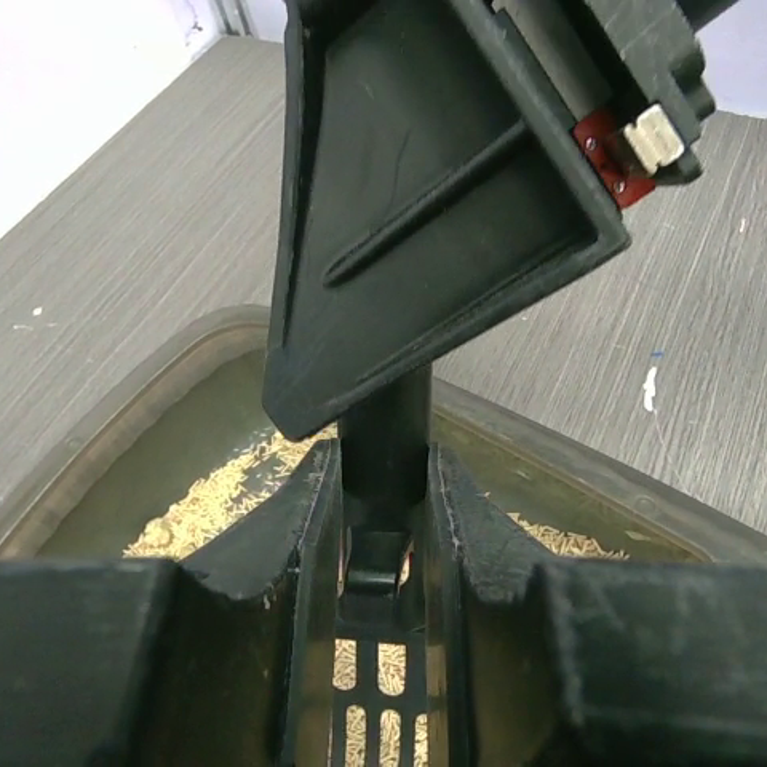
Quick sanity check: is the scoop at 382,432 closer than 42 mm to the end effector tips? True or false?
true
